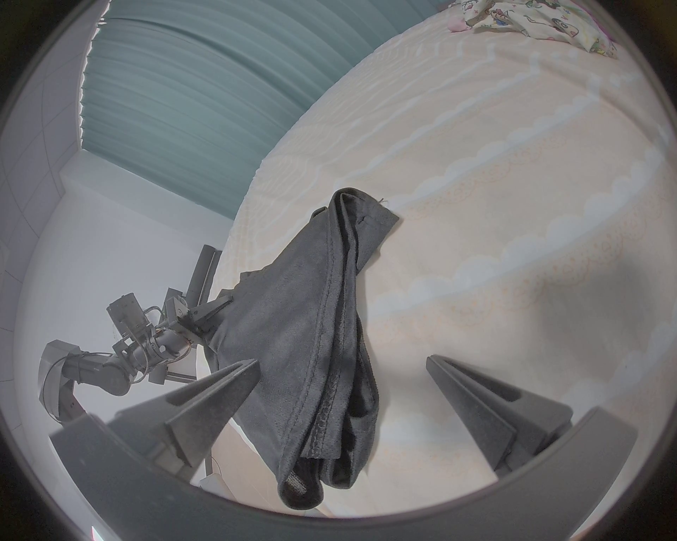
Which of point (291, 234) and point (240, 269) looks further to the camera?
point (240, 269)

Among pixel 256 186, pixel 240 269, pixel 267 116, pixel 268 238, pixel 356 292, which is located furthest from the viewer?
pixel 267 116

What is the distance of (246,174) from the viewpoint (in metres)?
1.655

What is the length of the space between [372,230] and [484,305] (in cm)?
9.0

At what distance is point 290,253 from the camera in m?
0.177

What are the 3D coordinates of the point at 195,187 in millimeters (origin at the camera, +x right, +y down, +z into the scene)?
(-1655, -965, 1680)

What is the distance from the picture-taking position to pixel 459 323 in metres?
0.079

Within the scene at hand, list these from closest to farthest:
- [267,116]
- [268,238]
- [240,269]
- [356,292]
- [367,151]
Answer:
[356,292] → [367,151] → [268,238] → [240,269] → [267,116]

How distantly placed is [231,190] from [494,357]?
7.779ft

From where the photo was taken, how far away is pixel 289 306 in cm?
15.6

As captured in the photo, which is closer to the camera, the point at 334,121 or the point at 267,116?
the point at 334,121

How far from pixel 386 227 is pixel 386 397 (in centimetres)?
11.2

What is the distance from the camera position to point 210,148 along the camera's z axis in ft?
4.331

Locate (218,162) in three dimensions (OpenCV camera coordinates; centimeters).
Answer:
(-121.0, -108.7, 147.8)

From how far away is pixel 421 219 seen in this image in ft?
0.379

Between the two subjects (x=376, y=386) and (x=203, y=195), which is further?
(x=203, y=195)

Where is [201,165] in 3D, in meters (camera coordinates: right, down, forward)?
(-1.413, -1.090, 1.457)

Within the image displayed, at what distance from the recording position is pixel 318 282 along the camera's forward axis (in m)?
0.139

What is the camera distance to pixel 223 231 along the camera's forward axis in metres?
2.078

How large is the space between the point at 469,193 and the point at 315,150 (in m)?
0.335

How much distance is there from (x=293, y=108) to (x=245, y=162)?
73.0 centimetres

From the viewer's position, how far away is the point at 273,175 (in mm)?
564

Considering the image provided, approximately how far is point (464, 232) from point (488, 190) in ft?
0.110
